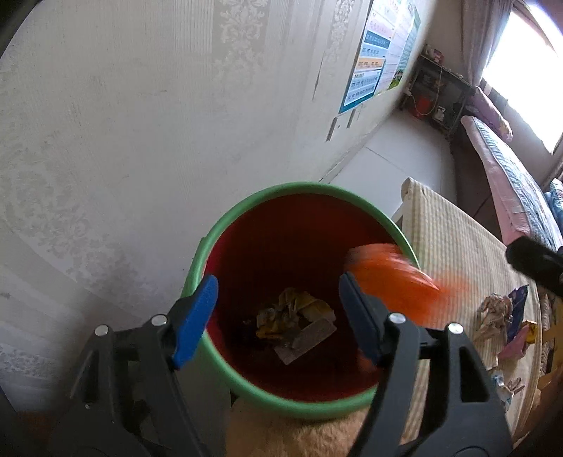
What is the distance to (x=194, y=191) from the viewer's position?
29.3 cm

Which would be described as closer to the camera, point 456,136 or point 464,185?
point 464,185

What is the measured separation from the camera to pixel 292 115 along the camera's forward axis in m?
0.386

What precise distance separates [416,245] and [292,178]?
0.389 metres

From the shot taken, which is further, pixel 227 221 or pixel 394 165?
pixel 394 165

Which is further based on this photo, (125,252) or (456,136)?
(456,136)

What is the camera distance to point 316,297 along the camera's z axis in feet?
1.207

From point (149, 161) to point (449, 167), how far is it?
77.80 inches

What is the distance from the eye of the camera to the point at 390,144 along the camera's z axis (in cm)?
133.2

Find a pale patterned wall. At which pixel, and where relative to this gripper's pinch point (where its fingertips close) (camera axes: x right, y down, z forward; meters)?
(141, 140), offset (-0.139, -0.115, 0.043)

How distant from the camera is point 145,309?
1.089ft

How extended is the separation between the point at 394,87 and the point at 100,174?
5.253 feet

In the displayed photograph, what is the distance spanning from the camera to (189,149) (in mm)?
238

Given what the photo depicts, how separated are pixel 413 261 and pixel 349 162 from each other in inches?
38.86

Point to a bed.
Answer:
(506, 176)

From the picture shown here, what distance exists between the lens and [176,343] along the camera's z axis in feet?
0.211

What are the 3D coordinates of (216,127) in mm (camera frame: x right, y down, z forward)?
(-82, -120, 253)

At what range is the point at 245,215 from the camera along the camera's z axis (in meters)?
0.242

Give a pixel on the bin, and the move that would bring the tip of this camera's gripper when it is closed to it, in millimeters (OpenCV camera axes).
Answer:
(211, 246), offset (-69, -10, 77)

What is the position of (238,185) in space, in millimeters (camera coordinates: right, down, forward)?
(-75, -64, 382)
